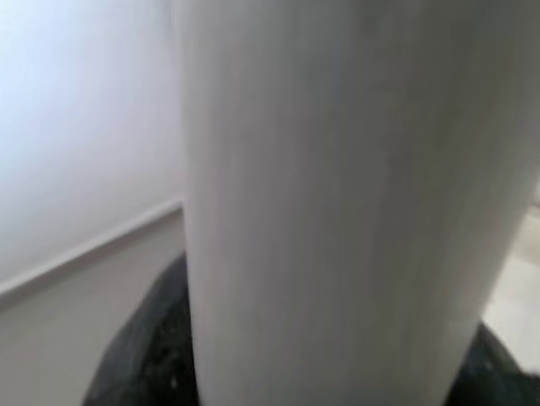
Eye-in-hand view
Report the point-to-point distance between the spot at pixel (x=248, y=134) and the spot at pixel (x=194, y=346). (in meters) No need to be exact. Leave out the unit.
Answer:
0.03
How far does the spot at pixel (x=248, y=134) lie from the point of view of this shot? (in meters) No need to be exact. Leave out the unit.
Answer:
0.05
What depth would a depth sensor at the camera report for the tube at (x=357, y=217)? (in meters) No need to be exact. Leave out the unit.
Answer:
0.05
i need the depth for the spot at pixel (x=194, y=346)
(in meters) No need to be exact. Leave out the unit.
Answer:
0.06
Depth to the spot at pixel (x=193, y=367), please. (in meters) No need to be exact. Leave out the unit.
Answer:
0.06
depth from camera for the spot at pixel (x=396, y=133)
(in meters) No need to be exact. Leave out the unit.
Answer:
0.04
